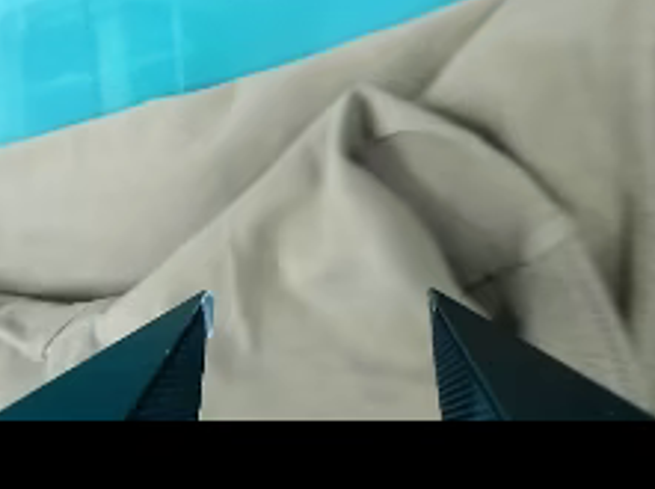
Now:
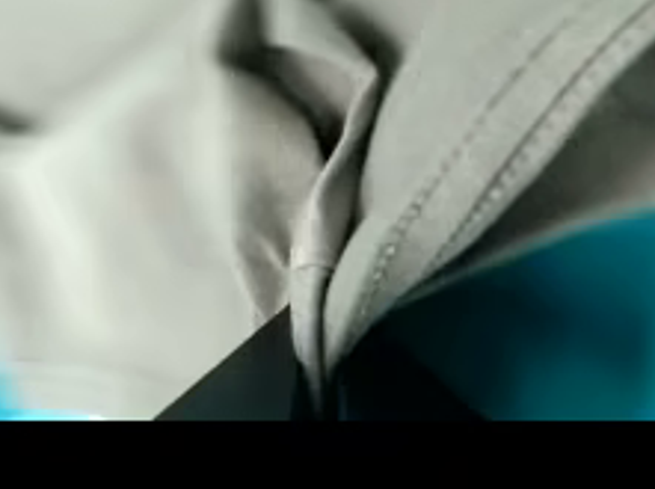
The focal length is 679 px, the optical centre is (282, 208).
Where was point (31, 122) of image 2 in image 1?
[129, 278]
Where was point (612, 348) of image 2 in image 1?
out of view
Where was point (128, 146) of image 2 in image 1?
[236, 260]
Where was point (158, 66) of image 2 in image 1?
[258, 187]
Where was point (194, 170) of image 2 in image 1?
[299, 260]
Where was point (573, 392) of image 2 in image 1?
out of view
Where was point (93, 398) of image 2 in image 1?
out of view
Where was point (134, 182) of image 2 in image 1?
[243, 290]
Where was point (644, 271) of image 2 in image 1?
out of view
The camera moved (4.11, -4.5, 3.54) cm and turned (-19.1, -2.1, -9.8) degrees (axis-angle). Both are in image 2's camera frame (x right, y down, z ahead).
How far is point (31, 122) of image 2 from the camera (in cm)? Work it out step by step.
In image 1: (129, 278)
Lens distortion: small
With the camera's turn undone = (129, 278) rotated by (19.1, 2.1, 9.8) degrees = (161, 24)
Shift in x = 161 − 31 = 130 px
Pixels from centre = 161 − 282 = -121 px
Depth = (focal length × move right − pixels from centre × move ahead) ÷ shift = (679 × 4.11 − (-121) × 3.54) ÷ 130 = (2790.69 − (-428.34)) ÷ 130 = 3219.03 ÷ 130 = 24.8 cm
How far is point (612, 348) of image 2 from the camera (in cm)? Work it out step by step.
In image 1: out of view, so can't triangulate
Depth ≈ 13.5 cm
